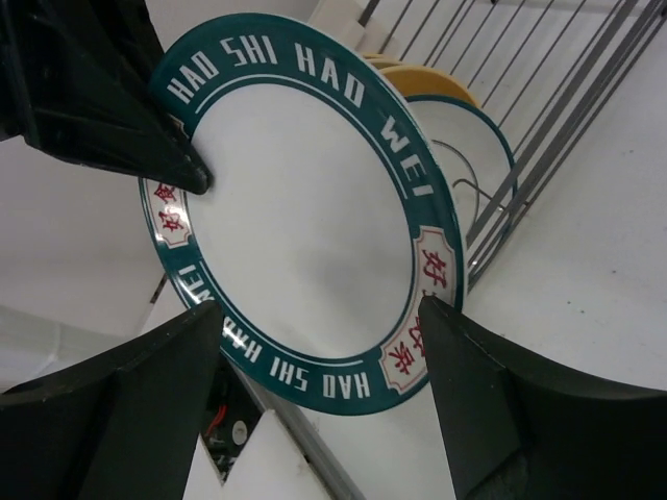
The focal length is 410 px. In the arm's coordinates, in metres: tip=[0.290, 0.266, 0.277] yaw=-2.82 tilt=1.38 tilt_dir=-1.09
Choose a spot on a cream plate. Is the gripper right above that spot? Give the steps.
Cream plate: pixel (323, 231)
Where the gripper would land: (379, 326)
Gap right in the image ≈ -0.010 m
Gap up in the image ≈ 0.039 m
Image right, in the arm's axes = (cos(yaw), sin(yaw)) = (cos(-2.82), sin(-2.82)) = (-0.949, -0.316)
Image up, in the arm's axes = (-sin(yaw), cos(yaw)) = (0.316, -0.949)
Move = gap right * image right + gap up * image up = -0.010 * (-0.949, -0.316) + 0.039 * (0.316, -0.949) = (0.022, -0.034) m
New position = tip + move = (0.290, 0.266) + (0.022, -0.034) = (0.312, 0.232) m
Distance to move = sqrt(0.022^2 + (-0.034)^2) = 0.040 m
Lined up (within 0.02 m)? 0.040 >= 0.02, so no
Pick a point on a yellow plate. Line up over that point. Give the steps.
Yellow plate: pixel (413, 80)
Where the gripper would land: (379, 326)
Gap right in the image ≈ 0.004 m
Gap up in the image ≈ 0.187 m
Image right, in the arm's axes = (cos(yaw), sin(yaw)) = (cos(-2.82), sin(-2.82)) = (-0.949, -0.316)
Image up, in the arm's axes = (-sin(yaw), cos(yaw)) = (0.316, -0.949)
Move = gap right * image right + gap up * image up = 0.004 * (-0.949, -0.316) + 0.187 * (0.316, -0.949) = (0.055, -0.179) m
New position = tip + move = (0.290, 0.266) + (0.055, -0.179) = (0.345, 0.087) m
Distance to move = sqrt(0.055^2 + (-0.179)^2) = 0.187 m
Already lined up (within 0.02 m)? 0.187 >= 0.02, so no
